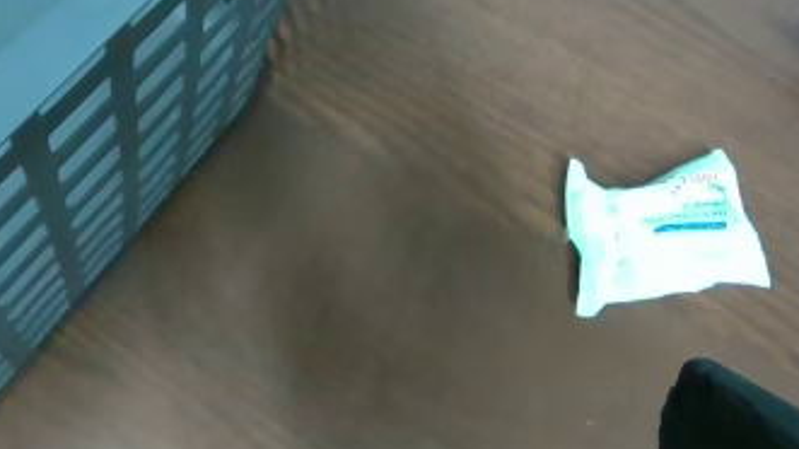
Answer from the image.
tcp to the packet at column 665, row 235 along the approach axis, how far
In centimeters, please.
29.2 cm
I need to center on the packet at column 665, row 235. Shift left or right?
Right
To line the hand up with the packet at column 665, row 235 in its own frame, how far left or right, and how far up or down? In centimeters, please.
20.0 cm right / 17.2 cm down
